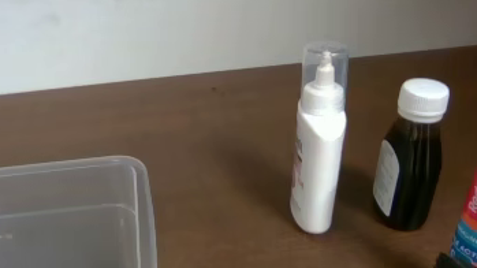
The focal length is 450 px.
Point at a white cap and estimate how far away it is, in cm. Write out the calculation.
Location: (423, 103)
Edges: (423, 78), (423, 122)
Apparent size = 122 − 78 = 44 px
Physical size ≈ 3.0 cm
Depth = focal length × physical size ÷ apparent size = 450 × 3.0 ÷ 44 = 30.7 cm
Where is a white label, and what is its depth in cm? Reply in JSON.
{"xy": [388, 166], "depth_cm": 32.4}
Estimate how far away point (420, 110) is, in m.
0.295
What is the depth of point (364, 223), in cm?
34.7
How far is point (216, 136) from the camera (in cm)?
47.5
